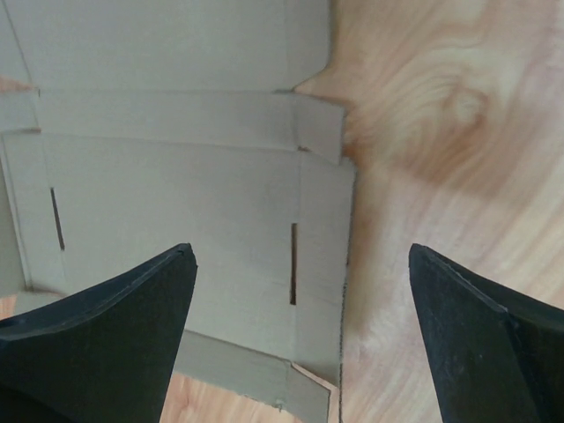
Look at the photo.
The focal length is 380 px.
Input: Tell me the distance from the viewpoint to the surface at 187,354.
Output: 29.7 centimetres.
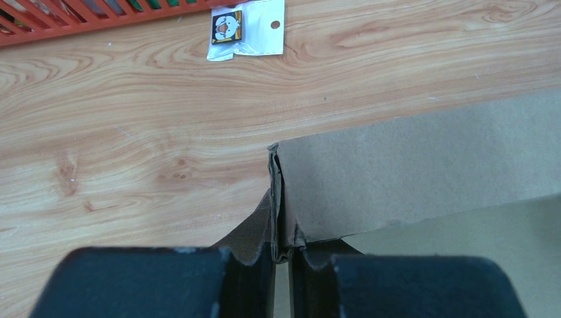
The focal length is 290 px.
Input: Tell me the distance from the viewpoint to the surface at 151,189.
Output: 21.8 centimetres.
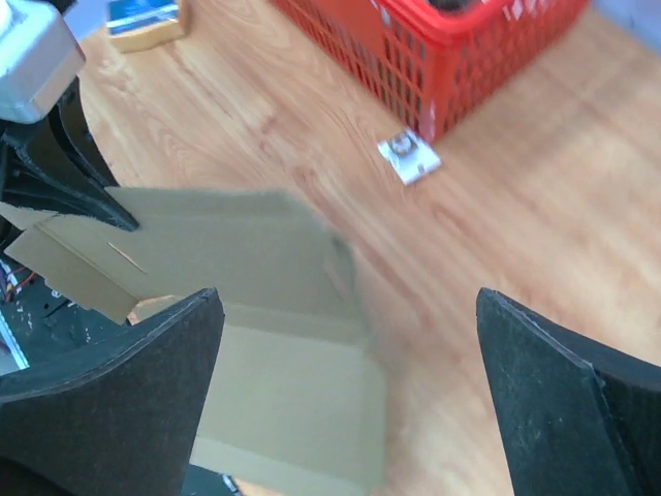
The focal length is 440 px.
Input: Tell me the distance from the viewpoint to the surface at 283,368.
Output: 43.8 centimetres.
